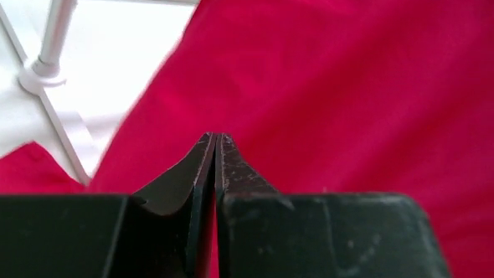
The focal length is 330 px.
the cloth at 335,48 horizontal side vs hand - right
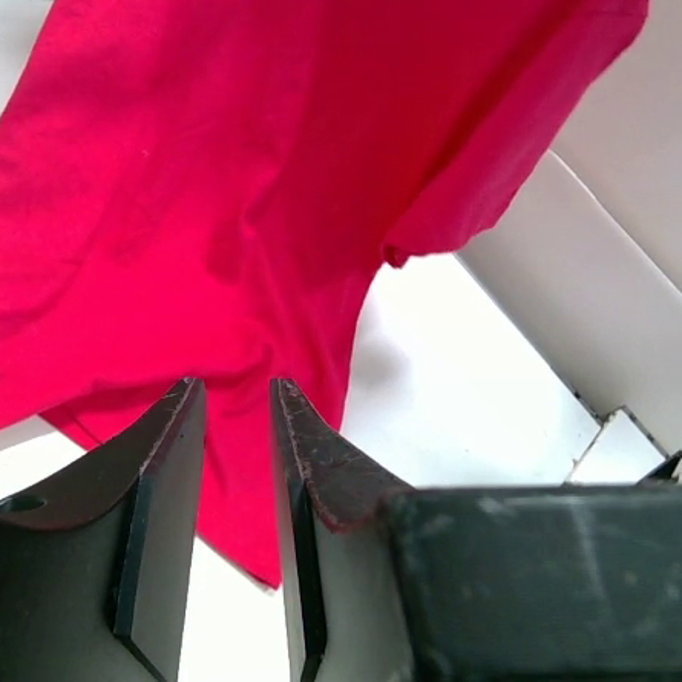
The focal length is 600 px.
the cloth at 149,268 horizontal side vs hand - left
